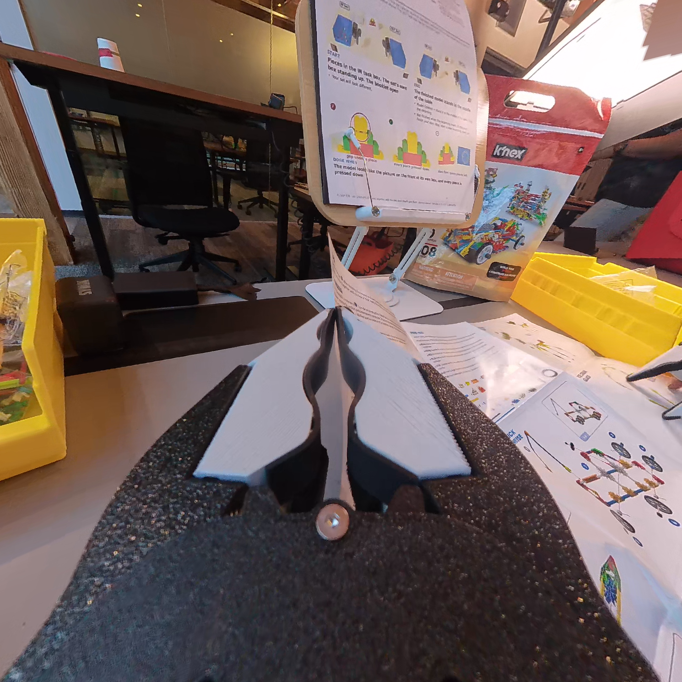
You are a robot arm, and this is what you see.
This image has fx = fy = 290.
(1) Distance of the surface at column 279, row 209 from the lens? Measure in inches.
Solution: Approximately 75.9in.
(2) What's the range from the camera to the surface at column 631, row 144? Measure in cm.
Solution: The depth is 140.7cm.
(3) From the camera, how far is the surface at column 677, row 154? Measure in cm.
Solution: 130.2cm, roughly.
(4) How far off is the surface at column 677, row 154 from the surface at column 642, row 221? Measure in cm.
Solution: Around 30.3cm.
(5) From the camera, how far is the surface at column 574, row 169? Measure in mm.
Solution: Maybe 488mm.
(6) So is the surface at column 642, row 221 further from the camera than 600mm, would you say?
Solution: Yes.
